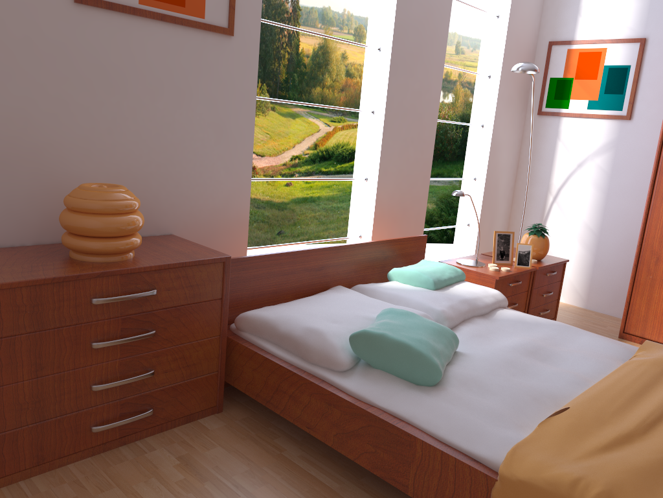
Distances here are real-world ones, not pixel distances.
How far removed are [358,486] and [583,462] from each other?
27.7 inches

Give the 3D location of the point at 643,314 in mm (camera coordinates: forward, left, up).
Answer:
(3435, -1869, -389)

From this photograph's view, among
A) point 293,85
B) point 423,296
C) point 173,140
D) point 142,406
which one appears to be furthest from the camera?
point 293,85

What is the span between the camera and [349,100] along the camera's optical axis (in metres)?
5.50

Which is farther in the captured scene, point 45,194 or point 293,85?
point 293,85

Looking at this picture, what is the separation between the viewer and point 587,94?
13.1 feet

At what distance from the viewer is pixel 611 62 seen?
3856 millimetres

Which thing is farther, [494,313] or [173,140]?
[494,313]

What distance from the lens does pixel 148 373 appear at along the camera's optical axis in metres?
1.93

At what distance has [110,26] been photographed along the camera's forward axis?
6.63 ft

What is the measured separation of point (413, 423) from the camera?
1.68 m

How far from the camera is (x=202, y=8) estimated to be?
88.6 inches

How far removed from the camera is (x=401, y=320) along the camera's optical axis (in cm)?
214

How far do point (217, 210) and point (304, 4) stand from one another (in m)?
3.23

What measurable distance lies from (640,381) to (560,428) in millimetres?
557

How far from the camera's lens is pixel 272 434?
209 cm

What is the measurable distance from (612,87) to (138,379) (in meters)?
3.54

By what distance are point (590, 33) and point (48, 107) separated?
3.54 m

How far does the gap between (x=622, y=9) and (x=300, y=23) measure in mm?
2572

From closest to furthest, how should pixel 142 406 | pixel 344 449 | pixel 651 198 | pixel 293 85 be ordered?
pixel 344 449
pixel 142 406
pixel 651 198
pixel 293 85

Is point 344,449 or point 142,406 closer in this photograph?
point 344,449

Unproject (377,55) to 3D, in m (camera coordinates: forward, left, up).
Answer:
(3.16, -0.25, 1.06)

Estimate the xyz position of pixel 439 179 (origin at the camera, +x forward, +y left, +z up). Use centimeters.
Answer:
(382, -72, 46)
